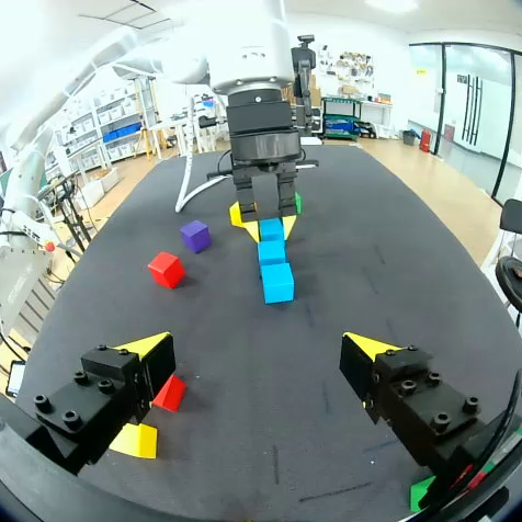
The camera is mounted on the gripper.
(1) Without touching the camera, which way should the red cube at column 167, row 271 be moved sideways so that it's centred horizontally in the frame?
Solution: Right.
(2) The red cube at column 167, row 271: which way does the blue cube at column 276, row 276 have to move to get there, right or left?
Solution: Left.
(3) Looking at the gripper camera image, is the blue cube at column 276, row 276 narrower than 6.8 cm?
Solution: Yes.
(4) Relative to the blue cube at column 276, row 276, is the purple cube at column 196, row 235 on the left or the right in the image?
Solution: Left.
